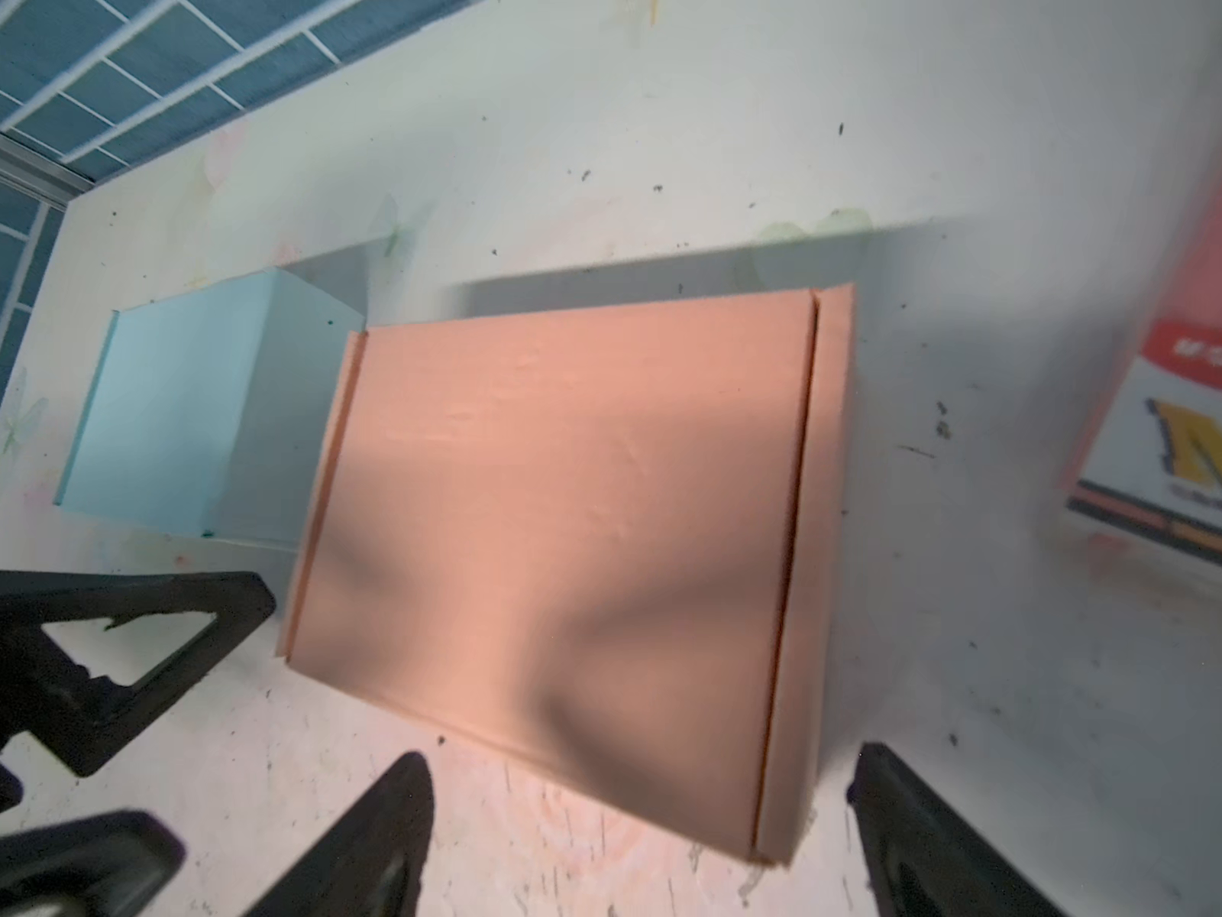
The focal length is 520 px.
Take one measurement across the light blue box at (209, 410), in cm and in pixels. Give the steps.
Actual size ≈ 10.2 cm
Endpoints: (175, 533), (248, 275)
Size in the image = √((248 - 175)² + (533 - 275)²) = 268 px
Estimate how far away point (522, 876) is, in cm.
15.3
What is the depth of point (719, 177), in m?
0.17
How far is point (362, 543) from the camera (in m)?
0.15
